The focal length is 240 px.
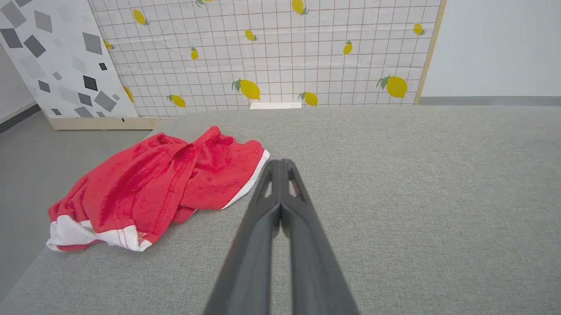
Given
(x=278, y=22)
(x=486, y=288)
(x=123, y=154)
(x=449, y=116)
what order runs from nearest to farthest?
(x=486, y=288) → (x=123, y=154) → (x=449, y=116) → (x=278, y=22)

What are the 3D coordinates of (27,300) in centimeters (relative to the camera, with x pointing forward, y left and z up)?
(22.3, 26.4, -15.1)

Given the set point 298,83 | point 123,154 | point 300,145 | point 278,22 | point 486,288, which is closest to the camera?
point 486,288

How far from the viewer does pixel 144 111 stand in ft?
3.535

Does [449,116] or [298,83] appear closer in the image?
[449,116]

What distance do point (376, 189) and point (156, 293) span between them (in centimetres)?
25.9

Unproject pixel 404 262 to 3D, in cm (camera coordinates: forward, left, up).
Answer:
(22.4, -11.5, -9.7)

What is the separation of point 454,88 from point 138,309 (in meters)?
1.322

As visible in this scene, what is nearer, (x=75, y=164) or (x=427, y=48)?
(x=427, y=48)

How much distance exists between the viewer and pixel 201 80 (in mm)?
963

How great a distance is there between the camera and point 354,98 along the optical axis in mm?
963

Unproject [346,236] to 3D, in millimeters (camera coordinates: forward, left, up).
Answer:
(245, -67, -80)

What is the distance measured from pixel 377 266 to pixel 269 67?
83.5cm

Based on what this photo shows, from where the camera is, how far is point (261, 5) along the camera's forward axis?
0.778 m

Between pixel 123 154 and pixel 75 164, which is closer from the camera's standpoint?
pixel 123 154

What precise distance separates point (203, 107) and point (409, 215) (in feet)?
3.137

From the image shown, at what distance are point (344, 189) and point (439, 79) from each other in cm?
104.6

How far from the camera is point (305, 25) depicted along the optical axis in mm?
808

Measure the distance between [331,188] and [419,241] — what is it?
103 millimetres

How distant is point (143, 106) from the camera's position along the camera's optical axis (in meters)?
1.060

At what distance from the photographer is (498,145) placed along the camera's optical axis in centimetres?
34.3

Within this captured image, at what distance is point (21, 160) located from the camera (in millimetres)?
1033

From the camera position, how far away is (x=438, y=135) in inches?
14.55
